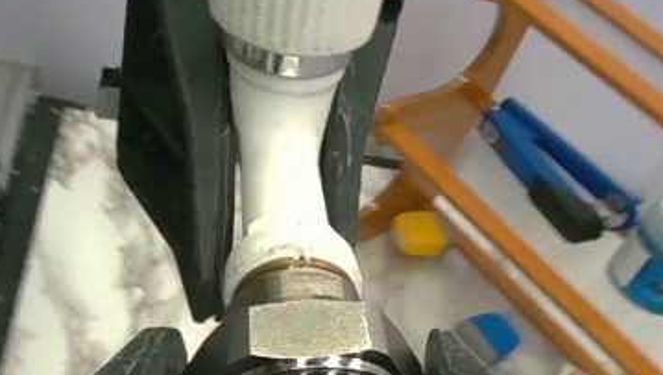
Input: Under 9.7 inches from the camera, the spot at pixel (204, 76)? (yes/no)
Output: Yes
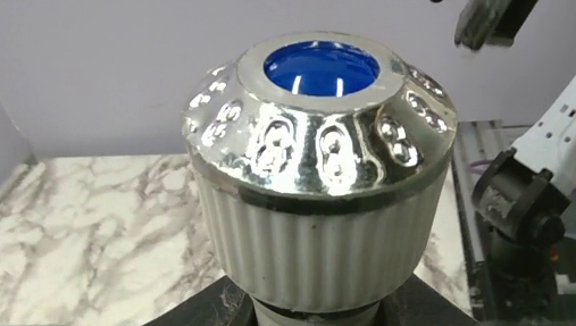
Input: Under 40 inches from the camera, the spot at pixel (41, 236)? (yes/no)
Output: Yes
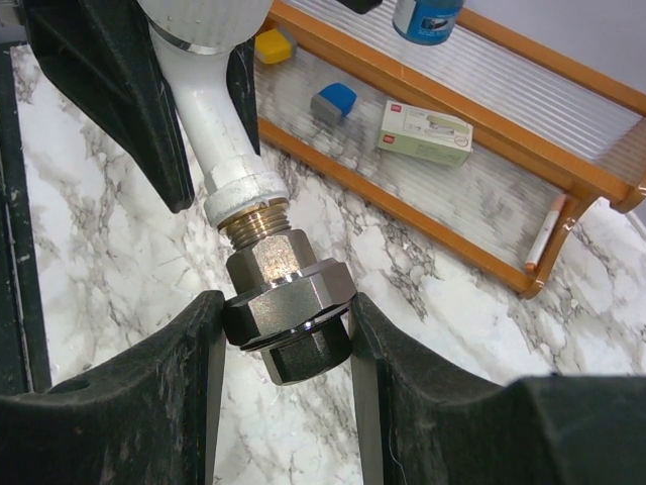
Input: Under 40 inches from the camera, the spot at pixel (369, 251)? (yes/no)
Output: Yes
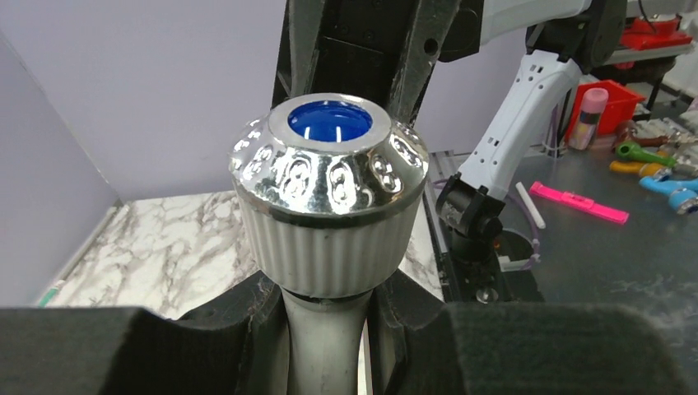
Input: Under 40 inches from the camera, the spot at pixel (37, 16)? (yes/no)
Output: Yes
